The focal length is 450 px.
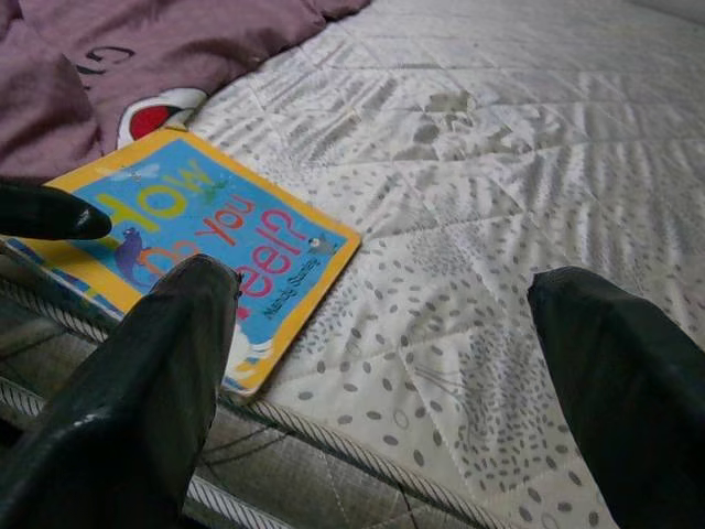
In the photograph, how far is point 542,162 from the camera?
51.0 cm

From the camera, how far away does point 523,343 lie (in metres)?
0.326

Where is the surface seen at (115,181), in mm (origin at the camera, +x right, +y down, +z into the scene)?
(-170, -58, 328)

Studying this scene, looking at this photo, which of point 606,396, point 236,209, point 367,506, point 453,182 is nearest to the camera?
point 606,396

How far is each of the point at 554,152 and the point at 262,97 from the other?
1.122ft

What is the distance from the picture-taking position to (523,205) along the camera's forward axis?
444 mm

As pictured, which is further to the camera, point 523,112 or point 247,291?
point 523,112

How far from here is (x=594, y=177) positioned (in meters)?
0.509

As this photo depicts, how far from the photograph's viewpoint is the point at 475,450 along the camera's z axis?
0.266m

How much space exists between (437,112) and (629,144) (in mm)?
263

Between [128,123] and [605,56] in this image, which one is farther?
[605,56]

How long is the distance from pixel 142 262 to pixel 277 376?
0.373 feet

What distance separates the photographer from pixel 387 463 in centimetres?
25.3

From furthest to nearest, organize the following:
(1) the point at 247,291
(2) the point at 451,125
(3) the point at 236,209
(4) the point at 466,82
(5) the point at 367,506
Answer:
(4) the point at 466,82
(2) the point at 451,125
(3) the point at 236,209
(1) the point at 247,291
(5) the point at 367,506

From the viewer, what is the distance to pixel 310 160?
1.410 ft

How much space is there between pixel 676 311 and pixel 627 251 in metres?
0.069

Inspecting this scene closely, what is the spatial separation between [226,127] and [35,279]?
8.89 inches

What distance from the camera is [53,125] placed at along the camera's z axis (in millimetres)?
343

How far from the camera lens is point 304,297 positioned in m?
0.315

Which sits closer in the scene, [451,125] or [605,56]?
[451,125]

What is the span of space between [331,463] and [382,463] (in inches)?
1.14

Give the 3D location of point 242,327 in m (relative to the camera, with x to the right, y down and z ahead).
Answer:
(-0.068, 0.042, 0.288)

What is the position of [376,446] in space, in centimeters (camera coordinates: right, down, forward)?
(1.5, 10.6, 25.8)
